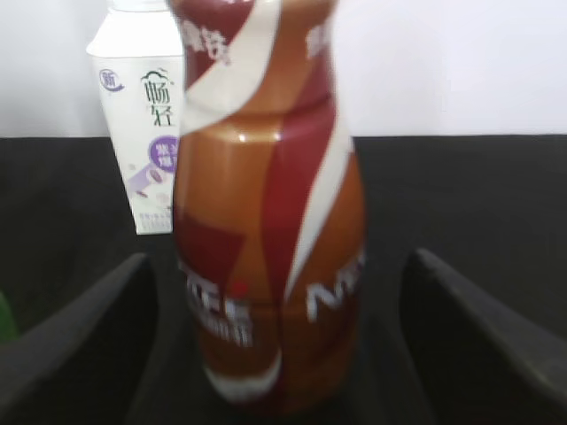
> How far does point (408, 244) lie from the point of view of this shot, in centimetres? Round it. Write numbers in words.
Twenty centimetres
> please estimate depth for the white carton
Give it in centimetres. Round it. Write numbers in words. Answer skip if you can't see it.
Nineteen centimetres
